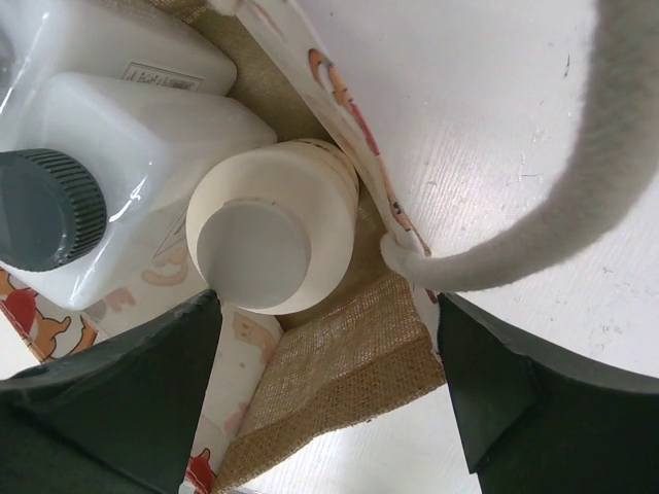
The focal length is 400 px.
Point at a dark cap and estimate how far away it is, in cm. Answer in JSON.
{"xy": [54, 213], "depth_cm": 11.2}
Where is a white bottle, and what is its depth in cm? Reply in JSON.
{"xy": [147, 141], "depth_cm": 12.3}
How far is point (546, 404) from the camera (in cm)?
7.3
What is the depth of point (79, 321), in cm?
18.4
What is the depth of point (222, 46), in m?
0.259
